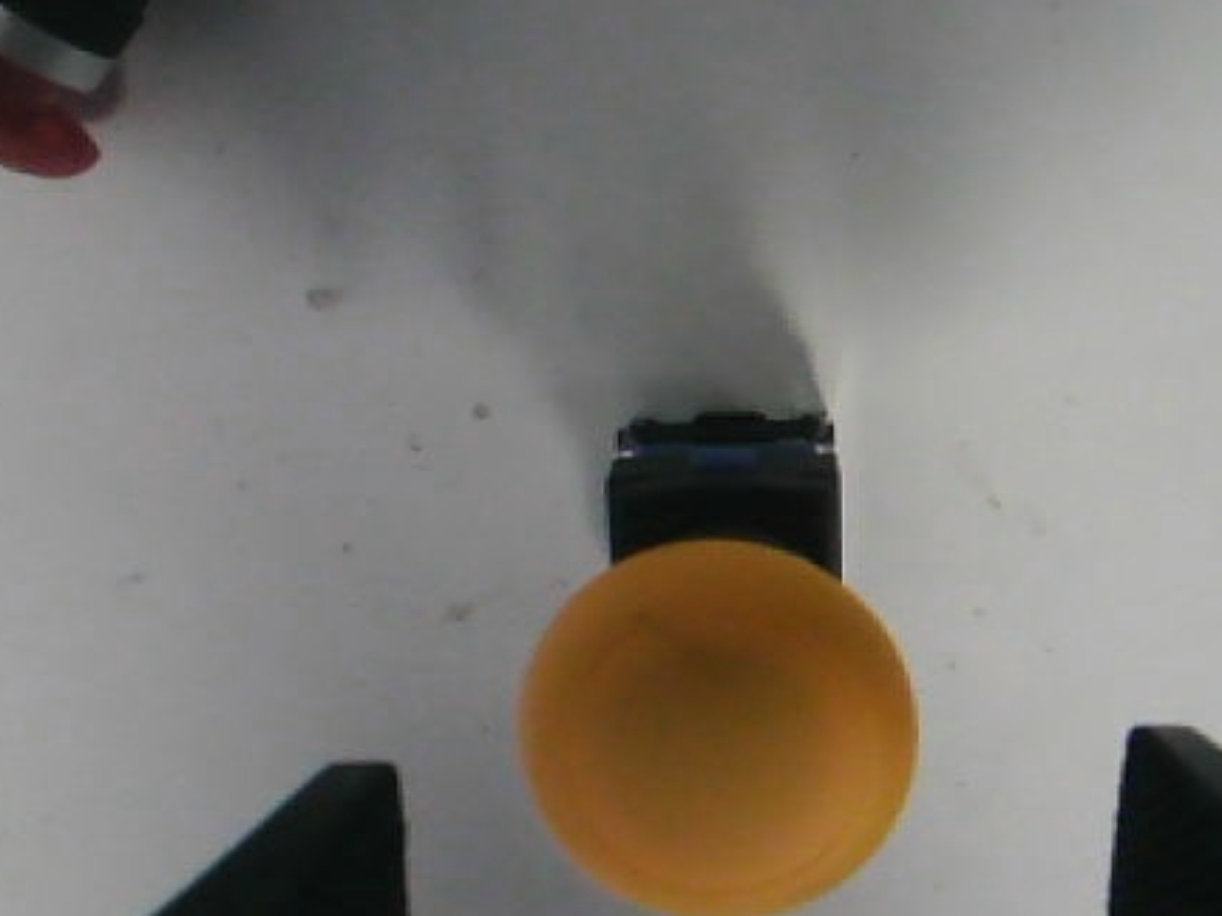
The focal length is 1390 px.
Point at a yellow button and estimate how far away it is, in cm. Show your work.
Pixel: (718, 707)
Edges: (546, 816), (891, 643)
Apparent size = √((891 - 546)² + (816 - 643)²) = 386 px
Physical size ≈ 3.7 cm
Depth = focal length · physical size / apparent size = 1390 · 3.7 / 386 = 13.3 cm
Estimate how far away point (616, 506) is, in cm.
16.8
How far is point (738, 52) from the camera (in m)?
0.193
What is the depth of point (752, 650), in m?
0.129
